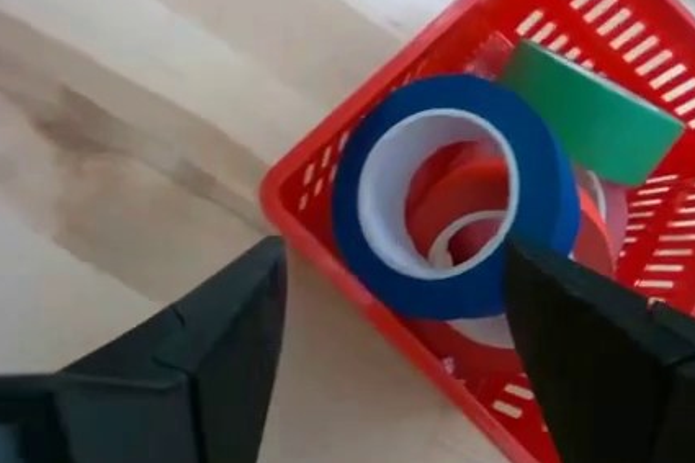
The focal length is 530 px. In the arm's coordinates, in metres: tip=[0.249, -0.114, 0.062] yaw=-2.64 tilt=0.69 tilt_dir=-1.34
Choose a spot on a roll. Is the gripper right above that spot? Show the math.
Roll: at (617, 134)
Going straight down, the gripper lands at: (379, 276)
Offset right in the image ≈ 0.075 m
Offset up in the image ≈ 0.043 m
Image right, in the arm's axes = (cos(yaw), sin(yaw)) = (cos(-2.64), sin(-2.64)) = (-0.877, -0.481)
Image up, in the arm's axes = (-sin(yaw), cos(yaw)) = (0.481, -0.877)
Move = offset right × image right + offset up × image up = 0.075 × (-0.877, -0.481) + 0.043 × (0.481, -0.877) = (-0.045, -0.074) m
Target = tip + move = (0.249, -0.114) + (-0.045, -0.074) = (0.204, -0.188) m
Distance to move = √((-0.045)² + (-0.074)²) = 0.087 m
Lined up (within 0.02 m)? 0.087 ≥ 0.02, so no
